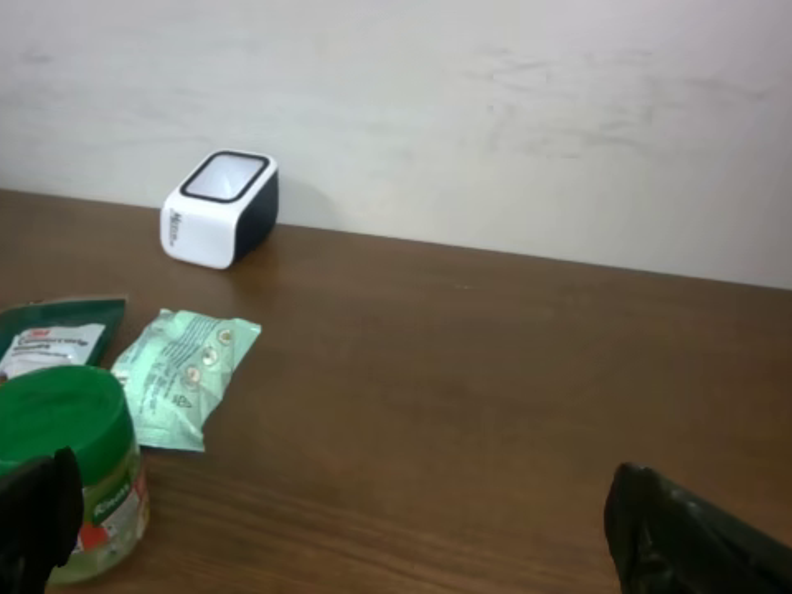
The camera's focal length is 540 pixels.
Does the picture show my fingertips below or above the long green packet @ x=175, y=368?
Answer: Below.
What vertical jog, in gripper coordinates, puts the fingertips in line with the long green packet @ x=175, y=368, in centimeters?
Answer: 11.1cm down.
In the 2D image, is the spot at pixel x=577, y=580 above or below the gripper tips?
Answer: Below.
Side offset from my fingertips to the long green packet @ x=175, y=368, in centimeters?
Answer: 9.9cm to the left.
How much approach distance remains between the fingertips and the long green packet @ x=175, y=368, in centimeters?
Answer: ~21.5cm.
